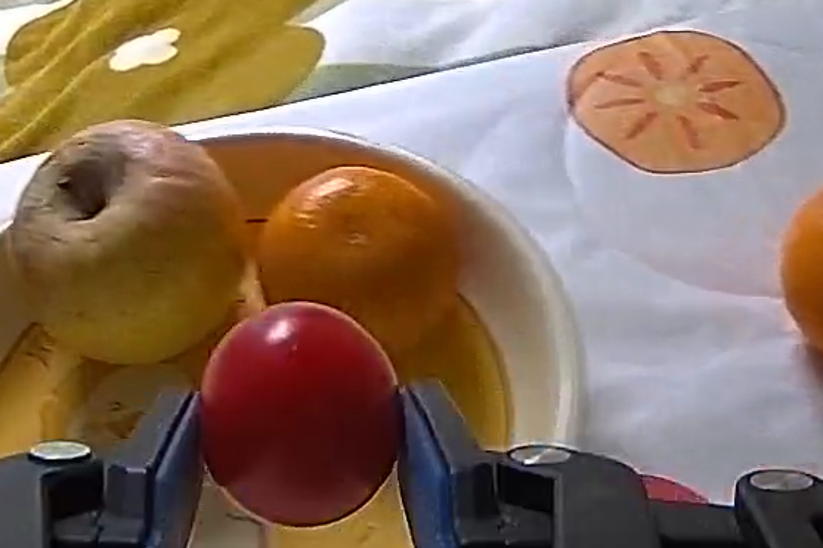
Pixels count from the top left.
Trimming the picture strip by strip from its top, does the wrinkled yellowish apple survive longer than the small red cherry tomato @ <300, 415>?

no

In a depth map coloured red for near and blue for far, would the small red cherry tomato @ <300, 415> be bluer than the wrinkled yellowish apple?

no

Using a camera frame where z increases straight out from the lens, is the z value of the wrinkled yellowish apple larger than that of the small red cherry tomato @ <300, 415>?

yes

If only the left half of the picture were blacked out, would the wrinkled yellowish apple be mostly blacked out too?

yes

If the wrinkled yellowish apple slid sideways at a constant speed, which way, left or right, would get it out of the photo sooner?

left

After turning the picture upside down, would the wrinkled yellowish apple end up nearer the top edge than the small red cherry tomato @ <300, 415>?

no

